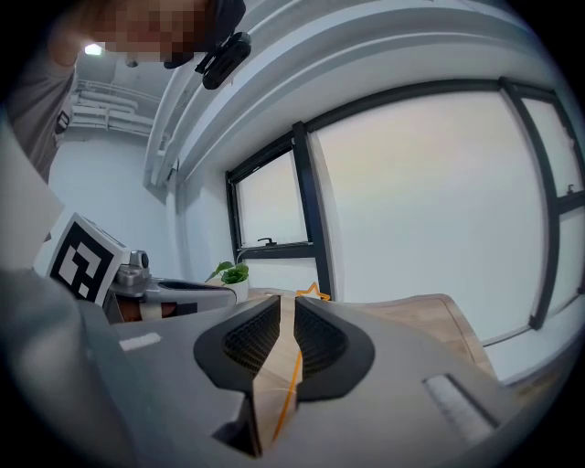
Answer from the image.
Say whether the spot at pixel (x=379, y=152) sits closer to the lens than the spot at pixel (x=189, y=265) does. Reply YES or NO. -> YES
